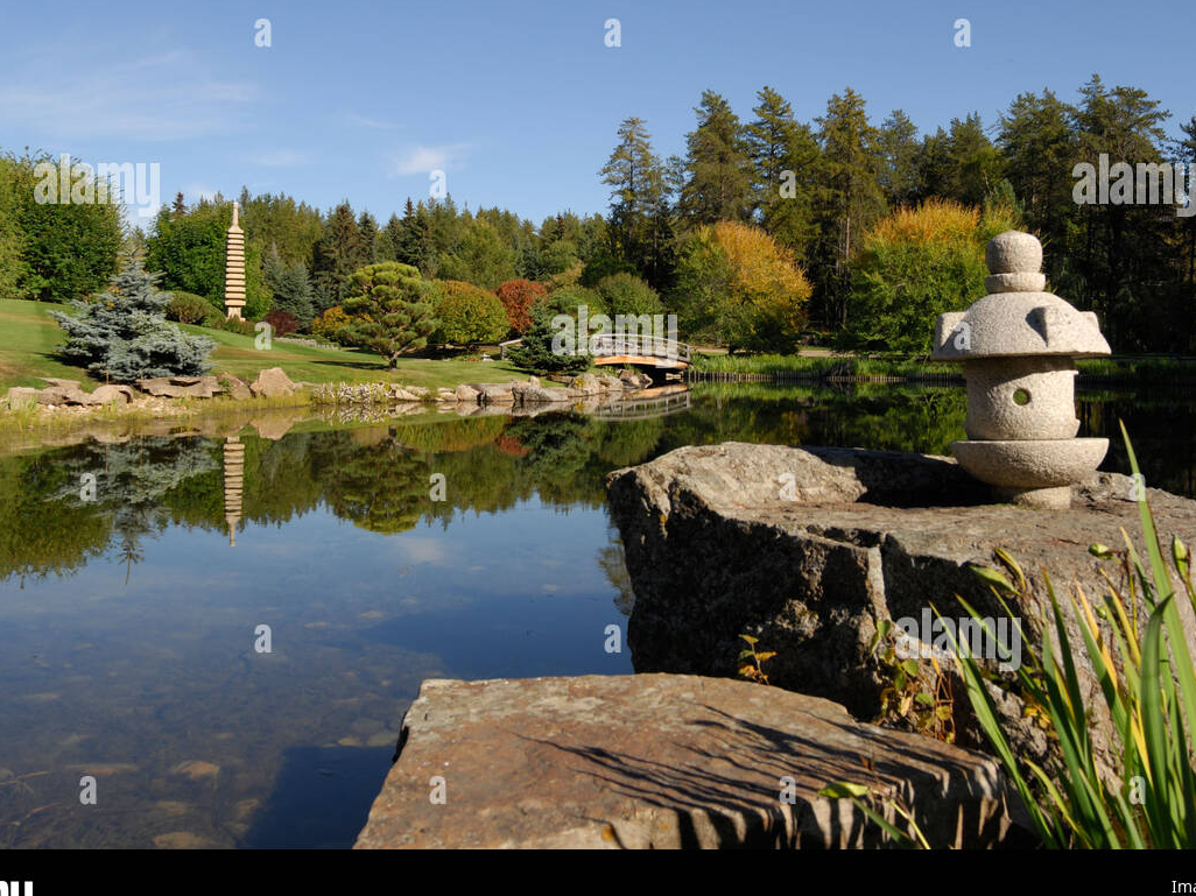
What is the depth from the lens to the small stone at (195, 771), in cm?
401.6
